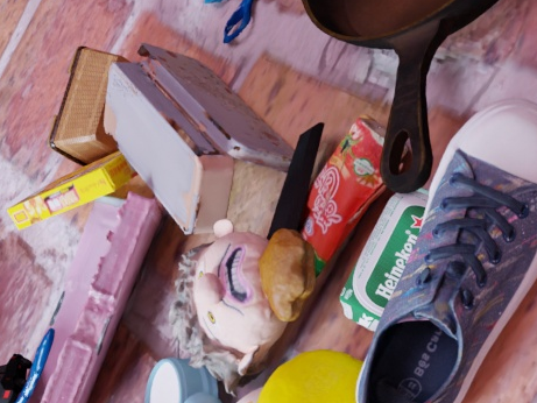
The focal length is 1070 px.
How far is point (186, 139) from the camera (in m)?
0.882
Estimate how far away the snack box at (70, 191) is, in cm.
104.2
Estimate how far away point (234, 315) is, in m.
0.754
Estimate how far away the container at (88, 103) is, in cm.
107.1
